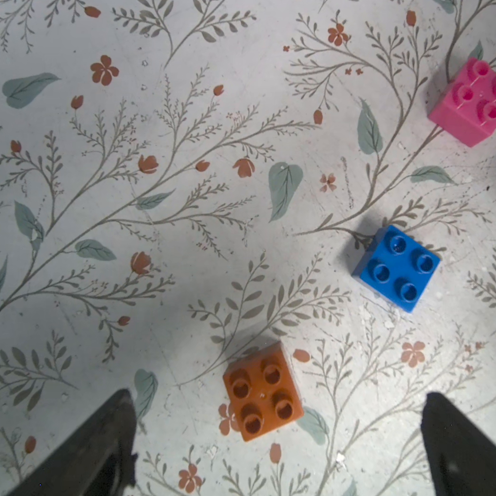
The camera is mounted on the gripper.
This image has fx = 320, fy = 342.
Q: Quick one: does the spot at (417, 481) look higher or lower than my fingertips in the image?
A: lower
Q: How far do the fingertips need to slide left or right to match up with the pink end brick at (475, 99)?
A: 0.103 meters right
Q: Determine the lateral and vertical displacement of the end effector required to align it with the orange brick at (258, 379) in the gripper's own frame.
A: 0.015 meters left / 0.044 meters down
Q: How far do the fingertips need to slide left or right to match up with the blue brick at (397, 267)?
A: 0.056 meters right
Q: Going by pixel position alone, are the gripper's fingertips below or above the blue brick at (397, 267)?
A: below
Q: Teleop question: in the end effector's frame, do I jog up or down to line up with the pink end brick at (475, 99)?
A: up
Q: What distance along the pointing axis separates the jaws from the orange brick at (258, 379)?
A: 0.045 meters
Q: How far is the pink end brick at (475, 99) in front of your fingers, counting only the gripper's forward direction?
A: 0.123 meters
